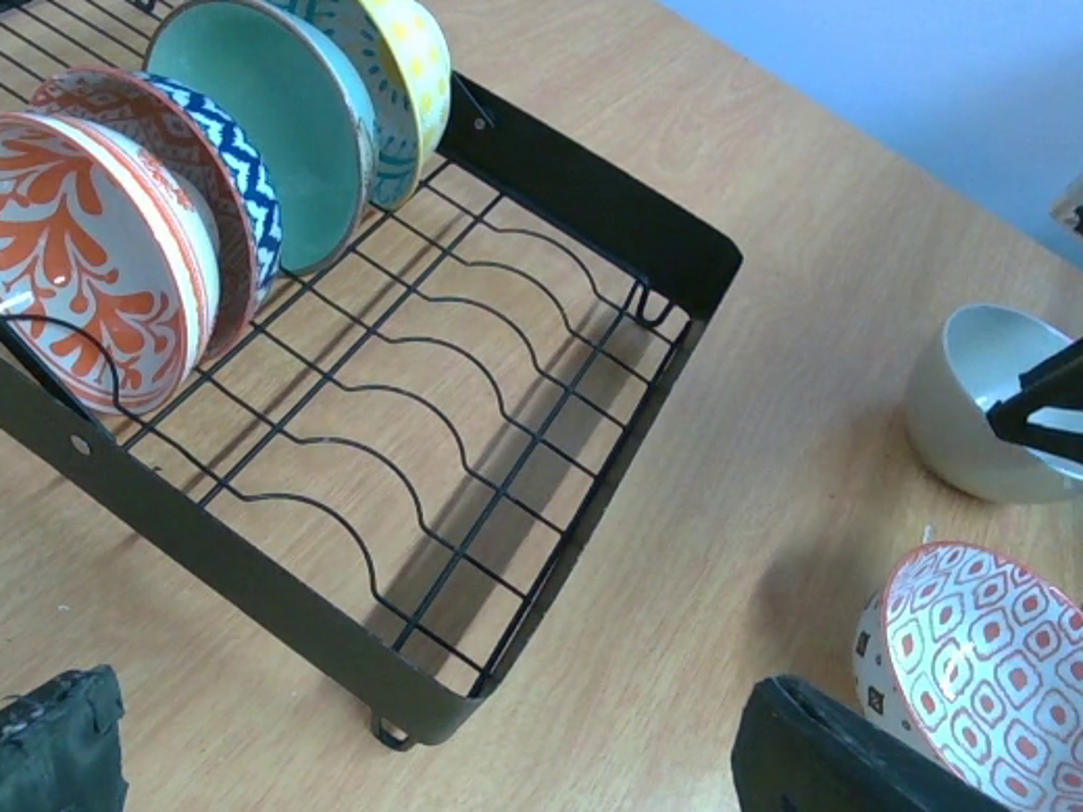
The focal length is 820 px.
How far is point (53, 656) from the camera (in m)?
0.283
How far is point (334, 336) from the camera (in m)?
0.389
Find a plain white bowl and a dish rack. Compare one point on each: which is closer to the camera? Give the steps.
Plain white bowl: at (946, 394), depth ≈ 40.4 cm
Dish rack: at (392, 473), depth ≈ 35.7 cm
Compare the depths: 35.7 < 40.4
Closer: dish rack
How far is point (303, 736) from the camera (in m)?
0.289
